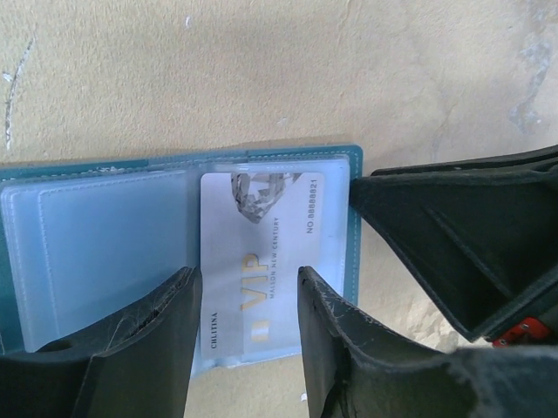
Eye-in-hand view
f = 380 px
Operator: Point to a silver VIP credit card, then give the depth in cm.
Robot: (268, 226), 16.3 centimeters
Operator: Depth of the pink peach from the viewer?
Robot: There isn't a pink peach in this view.
